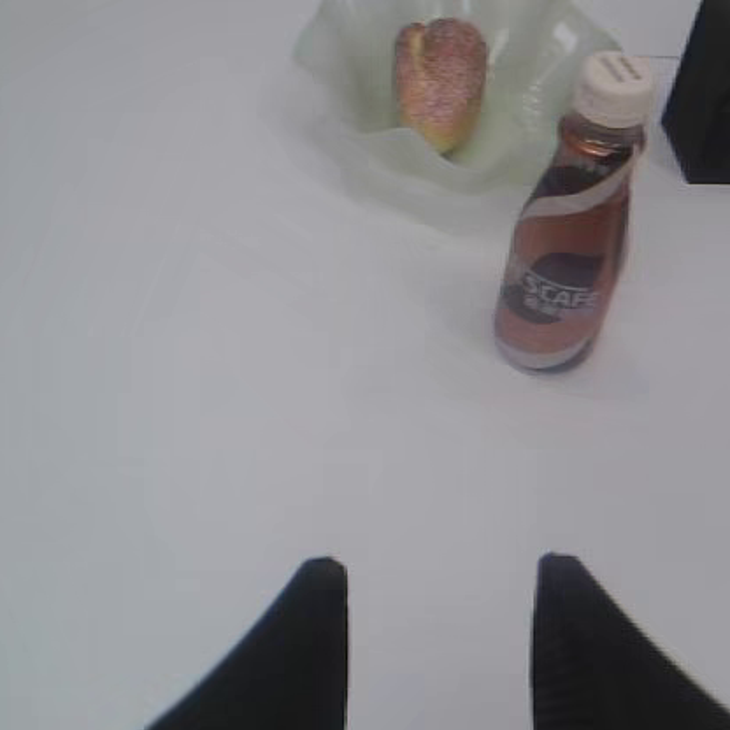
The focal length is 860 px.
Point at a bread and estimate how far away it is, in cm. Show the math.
Location: (443, 53)
Endpoints: (395, 85), (483, 85)
Apparent size = 483 − 395 = 88 px
Actual size ≈ 5.5 cm
Distance = focal length × actual size / apparent size = 860 × 5.5 / 88 = 53.8 cm
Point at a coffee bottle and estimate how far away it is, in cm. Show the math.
Location: (571, 232)
Endpoints: (539, 370), (615, 53)
Apparent size = √((615 − 539)² + (370 − 53)²) = 326 px
Actual size ≈ 16.3 cm
Distance = focal length × actual size / apparent size = 860 × 16.3 / 326 = 43.0 cm
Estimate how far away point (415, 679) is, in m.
0.354
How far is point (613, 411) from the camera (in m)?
0.456
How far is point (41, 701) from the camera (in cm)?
33.5
